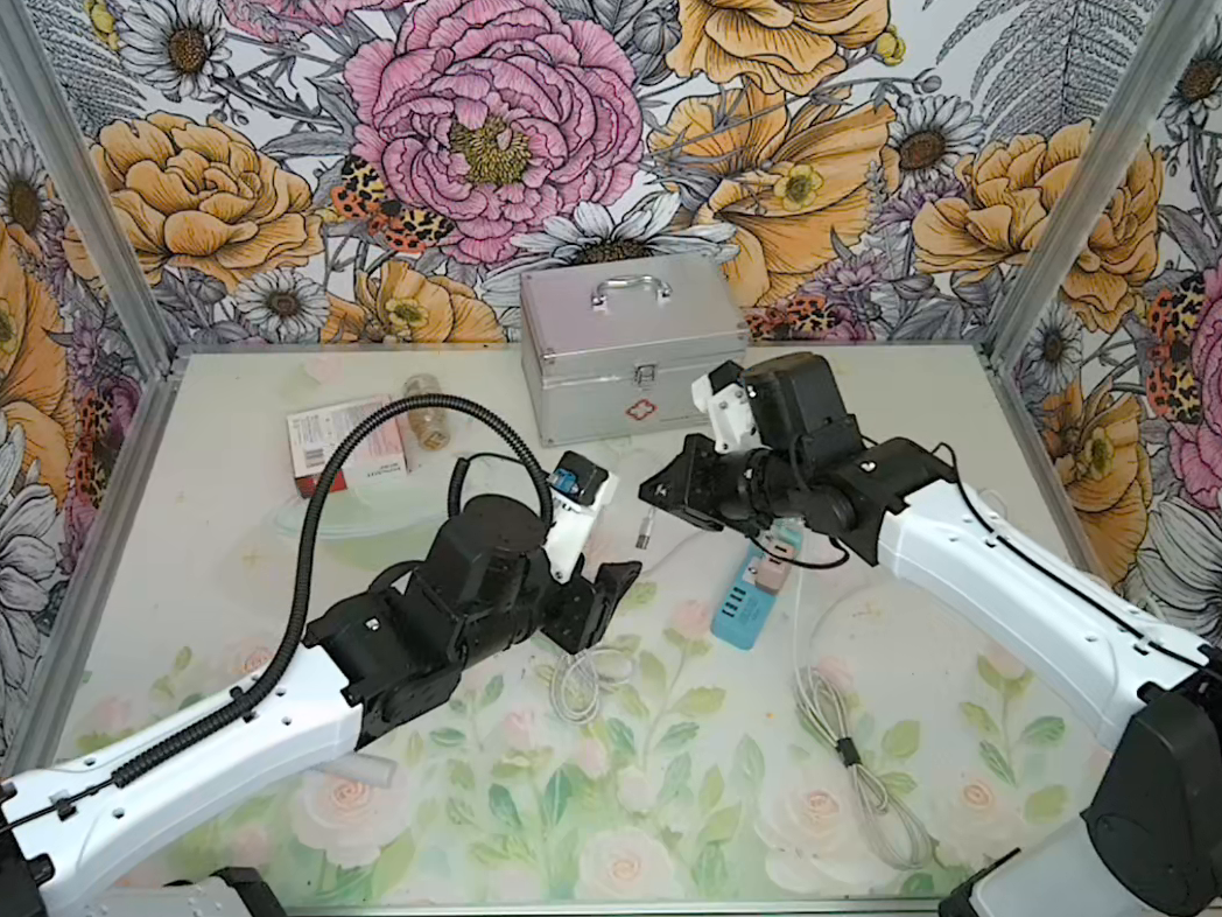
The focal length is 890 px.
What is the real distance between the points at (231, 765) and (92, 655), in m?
0.584
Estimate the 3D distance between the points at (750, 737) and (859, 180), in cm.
66.0
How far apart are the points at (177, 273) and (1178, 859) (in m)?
1.170
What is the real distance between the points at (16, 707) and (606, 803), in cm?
63.6
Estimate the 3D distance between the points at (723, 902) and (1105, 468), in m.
0.688
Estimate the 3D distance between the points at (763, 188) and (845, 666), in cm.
56.6
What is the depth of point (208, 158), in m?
1.045
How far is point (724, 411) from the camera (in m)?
0.785
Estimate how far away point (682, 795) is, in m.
0.855
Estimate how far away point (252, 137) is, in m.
1.019
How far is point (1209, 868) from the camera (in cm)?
44.1
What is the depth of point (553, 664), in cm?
94.0
